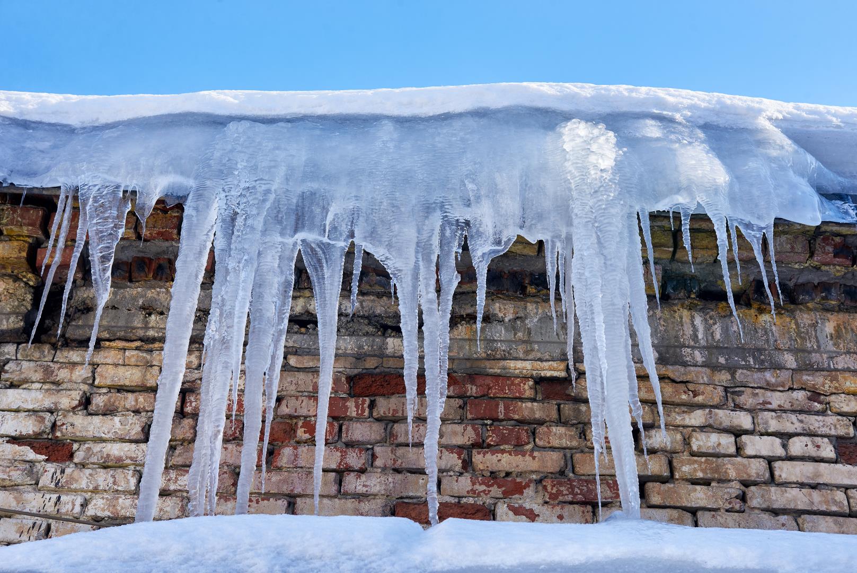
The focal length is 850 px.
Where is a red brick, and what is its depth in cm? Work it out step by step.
Pixel: (441, 511)
Opposite edges: (394, 510), (490, 512)
Apparent size = sqrt((490 - 394)^2 + (512 - 510)^2) = 96 px
True size ≈ 24.7 cm
Distance = focal length * true size / apparent size = 850 * 24.7 / 96 = 218.7 cm
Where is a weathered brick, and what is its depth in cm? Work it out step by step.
Pixel: (721, 469)
Opposite edges: (673, 467), (769, 472)
Apparent size = sqrt((769 - 673)^2 + (472 - 467)^2) = 96 px
True size ≈ 25.5 cm
Distance = focal length * true size / apparent size = 850 * 25.5 / 96 = 225.8 cm
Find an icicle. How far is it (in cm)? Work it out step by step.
Pixel: (177, 340)
Opposite edges: (144, 520), (201, 188)
Apparent size = sqrt((201 - 144)^2 + (520 - 188)^2) = 337 px
True size ≈ 75.0 cm
Distance = focal length * true size / apparent size = 850 * 75.0 / 337 = 189.2 cm
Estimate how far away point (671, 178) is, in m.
1.91
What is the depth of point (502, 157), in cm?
192.9
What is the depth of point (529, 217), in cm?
195.5
